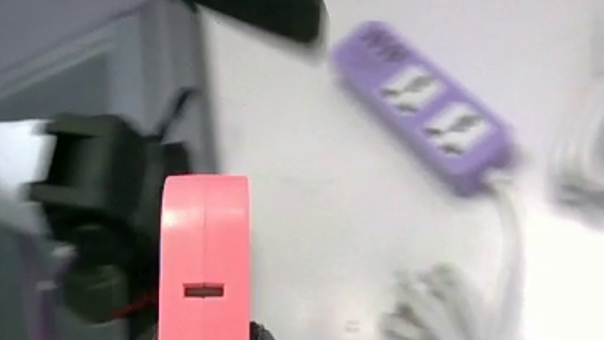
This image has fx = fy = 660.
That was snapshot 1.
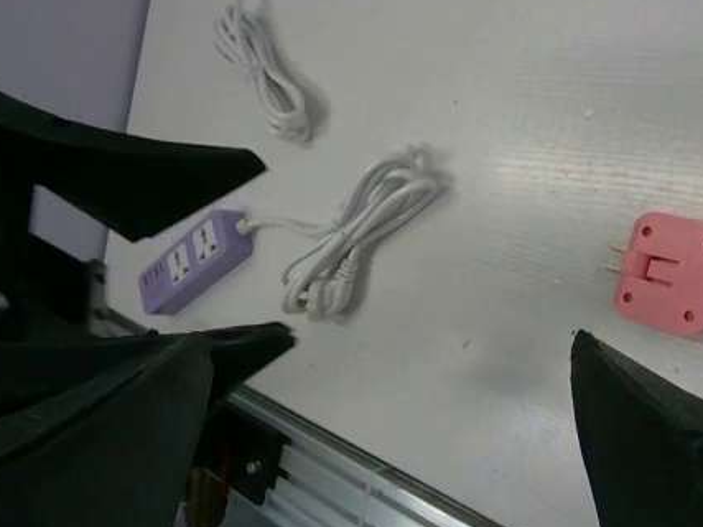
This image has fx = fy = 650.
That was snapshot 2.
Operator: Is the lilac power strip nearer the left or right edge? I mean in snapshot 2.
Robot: left
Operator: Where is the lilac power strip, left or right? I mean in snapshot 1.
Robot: right
